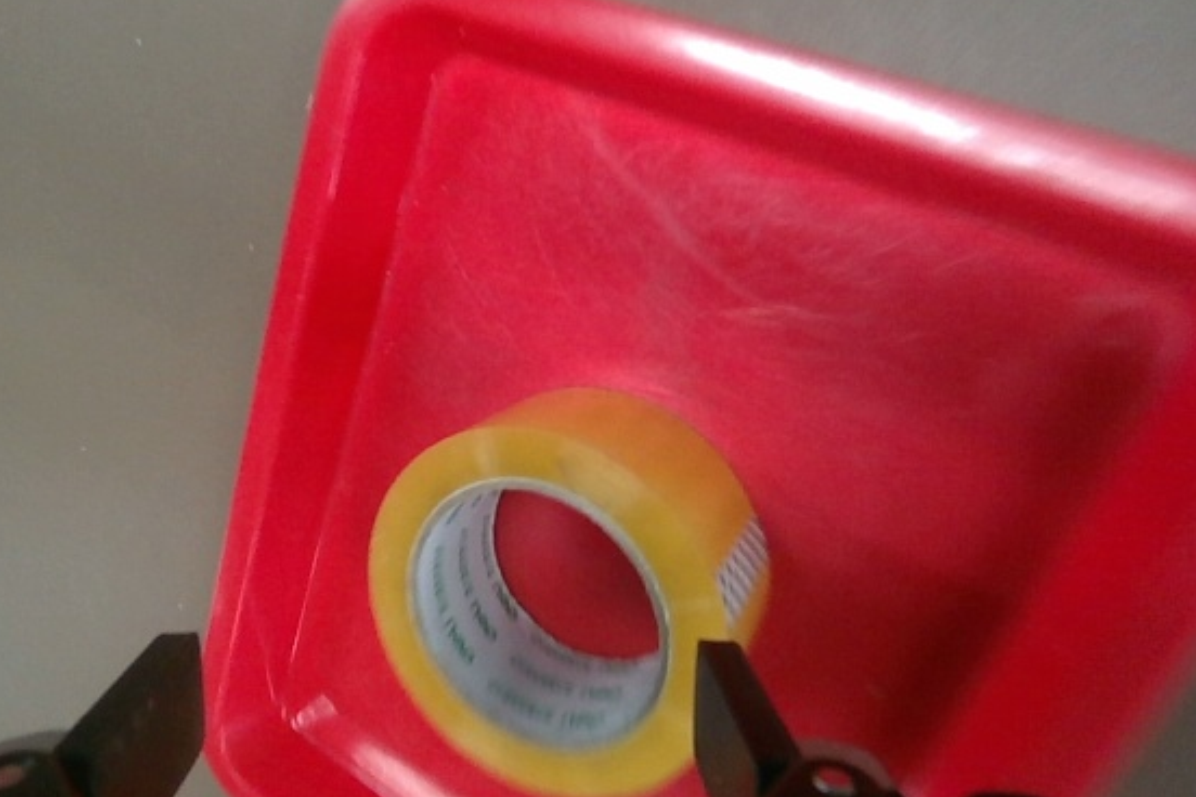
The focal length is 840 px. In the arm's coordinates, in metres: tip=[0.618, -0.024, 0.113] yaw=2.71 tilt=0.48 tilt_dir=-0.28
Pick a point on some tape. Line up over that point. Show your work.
Tape: pixel (562, 590)
Spot straight below the gripper: (642, 481)
Gap right in the image ≈ -0.028 m
Gap up in the image ≈ -0.044 m
Image right, in the arm's axes = (cos(yaw), sin(yaw)) = (cos(2.71), sin(2.71)) = (-0.908, 0.418)
Image up, in the arm's axes = (-sin(yaw), cos(yaw)) = (-0.418, -0.908)
Move = gap right · image right + gap up · image up = -0.028 · (-0.908, 0.418) + (-0.044) · (-0.418, -0.908) = (0.044, 0.028) m
Goal = tip + move = (0.618, -0.024) + (0.044, 0.028) = (0.662, 0.004) m
Distance to move = √(0.044² + 0.028²) = 0.052 m
Lined up before the move (within 0.02 m)? 0.052 ≥ 0.02, so no
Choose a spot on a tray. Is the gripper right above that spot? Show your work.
Tray: pixel (789, 265)
Spot straight below the gripper: (642, 481)
Gap right in the image ≈ 0.042 m
Gap up in the image ≈ 0.070 m
Image right, in the arm's axes = (cos(yaw), sin(yaw)) = (cos(2.71), sin(2.71)) = (-0.908, 0.418)
Image up, in the arm's axes = (-sin(yaw), cos(yaw)) = (-0.418, -0.908)
Move = gap right · image right + gap up · image up = 0.042 · (-0.908, 0.418) + 0.070 · (-0.418, -0.908) = (-0.067, -0.046) m
Goal = tip + move = (0.618, -0.024) + (-0.067, -0.046) = (0.551, -0.070) m
Distance to move = √((-0.067)² + (-0.046)²) = 0.081 m
Lined up (within 0.02 m)? 0.081 ≥ 0.02, so no
